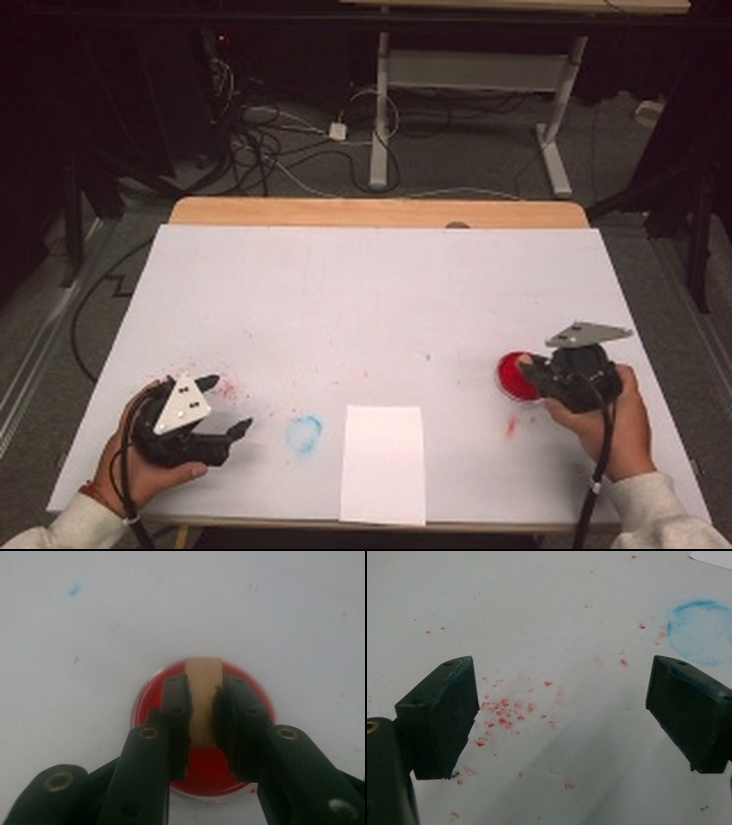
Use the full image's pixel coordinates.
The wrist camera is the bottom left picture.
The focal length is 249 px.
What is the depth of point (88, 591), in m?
0.184
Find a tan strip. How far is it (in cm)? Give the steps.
Pixel: (204, 697)
Edges: (203, 657), (203, 747)
Apparent span = 747 - 657 = 90 px
Real span ~ 3.5 cm
Depth = focal length * real span / apparent span = 249 * 3.5 / 90 = 9.7 cm
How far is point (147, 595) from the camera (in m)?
0.187
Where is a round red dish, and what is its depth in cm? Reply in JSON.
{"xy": [207, 774], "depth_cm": 11.9}
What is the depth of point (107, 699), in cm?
14.9
